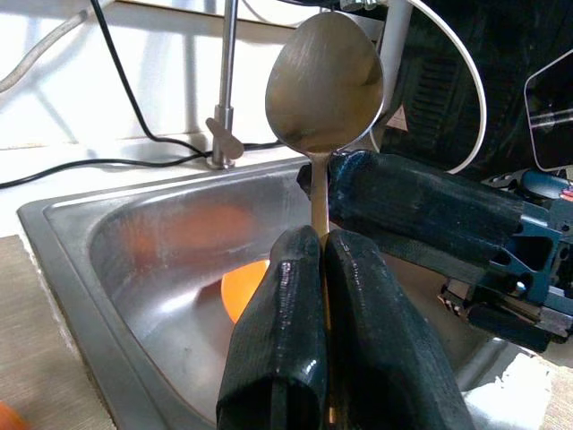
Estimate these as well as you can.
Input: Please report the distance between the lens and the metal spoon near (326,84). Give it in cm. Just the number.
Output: 13.6
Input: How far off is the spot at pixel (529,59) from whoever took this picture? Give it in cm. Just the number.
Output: 50.2
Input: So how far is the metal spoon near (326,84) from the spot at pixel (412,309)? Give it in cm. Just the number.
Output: 9.8
